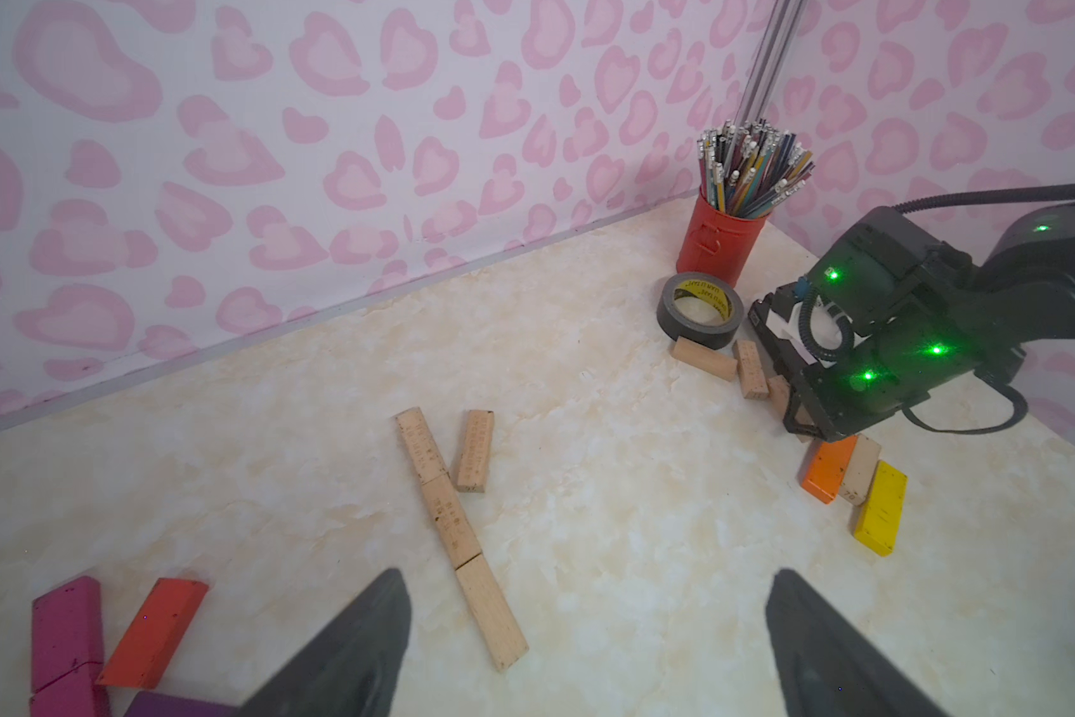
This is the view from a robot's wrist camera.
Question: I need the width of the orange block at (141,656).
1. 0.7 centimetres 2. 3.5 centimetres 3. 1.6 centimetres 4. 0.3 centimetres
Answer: 2.

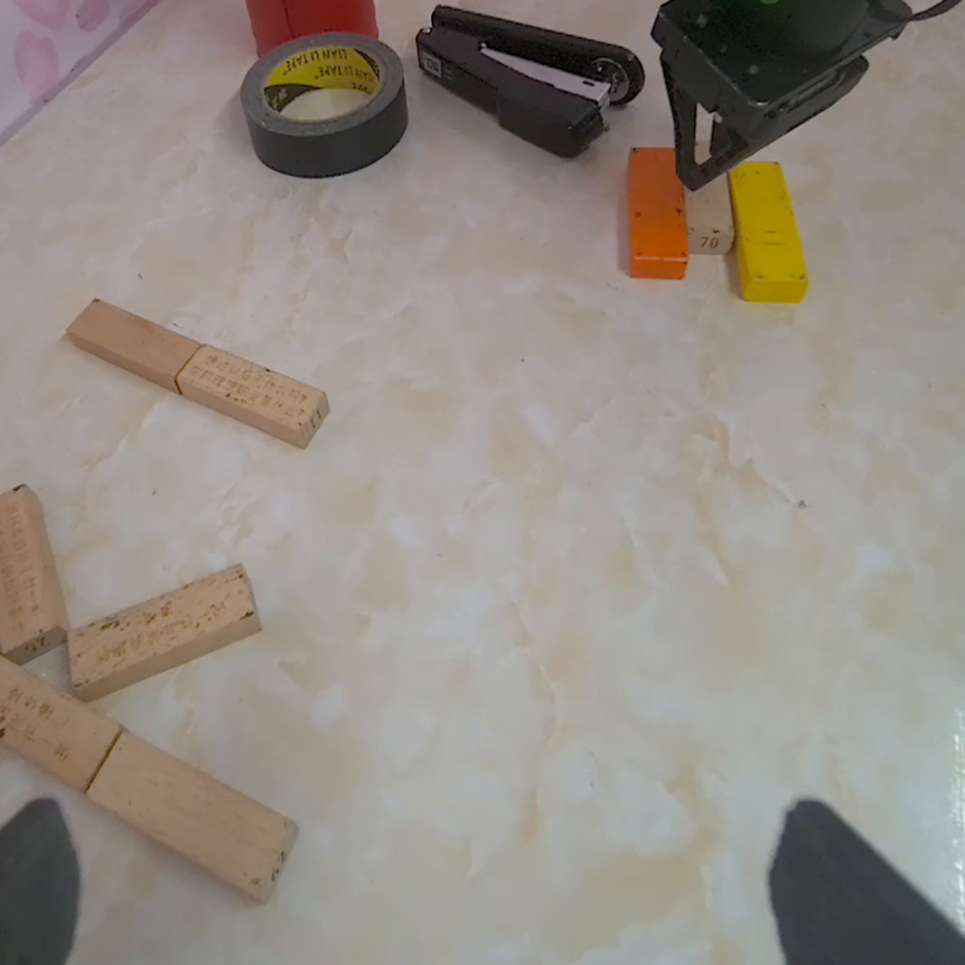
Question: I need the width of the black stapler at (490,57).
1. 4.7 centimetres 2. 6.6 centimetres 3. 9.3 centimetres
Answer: 2.

